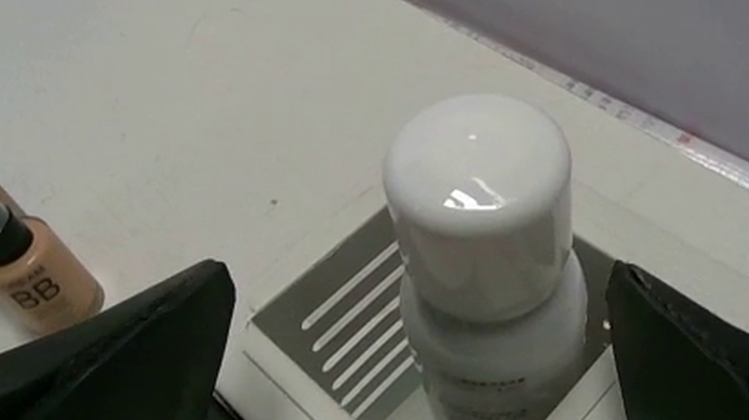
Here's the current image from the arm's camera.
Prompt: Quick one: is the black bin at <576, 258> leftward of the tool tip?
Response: black bin not found

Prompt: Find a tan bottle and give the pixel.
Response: <35, 284>

